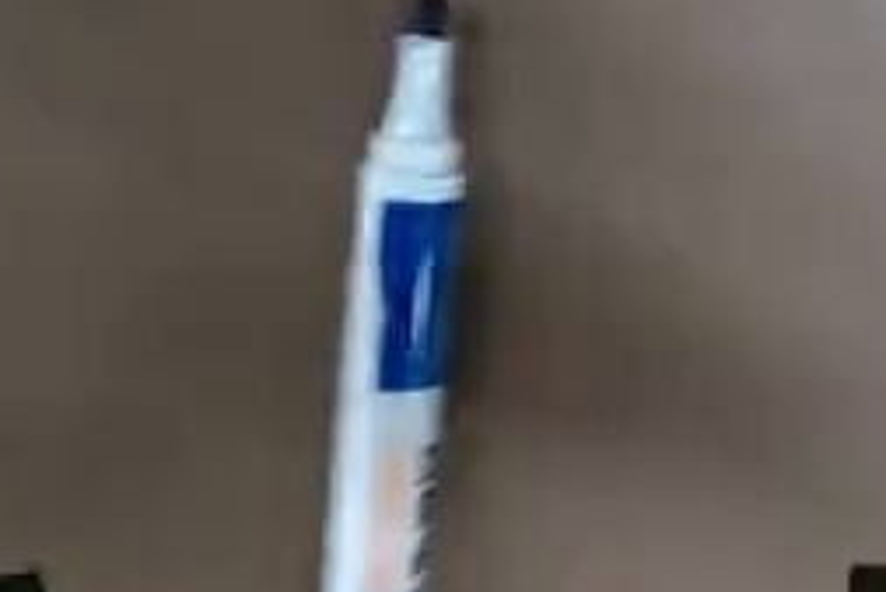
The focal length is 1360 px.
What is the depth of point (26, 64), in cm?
20.6
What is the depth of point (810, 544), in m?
0.207
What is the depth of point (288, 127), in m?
0.205
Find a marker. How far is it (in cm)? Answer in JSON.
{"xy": [411, 169], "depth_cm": 19.4}
